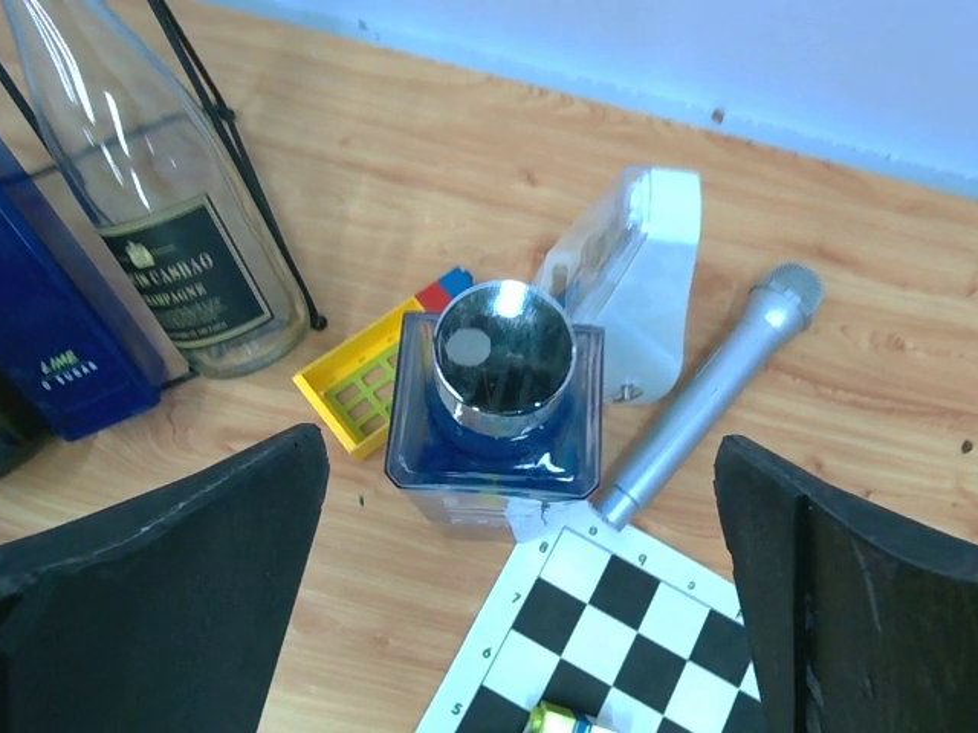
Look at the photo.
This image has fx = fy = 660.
the black label seen at (174, 251) observed depth: 35.5 cm
width of the black label seen at (174, 251) in scene: 6.2 cm
the uncorked wine bottle seen at (138, 151) distance from viewpoint: 34.1 cm
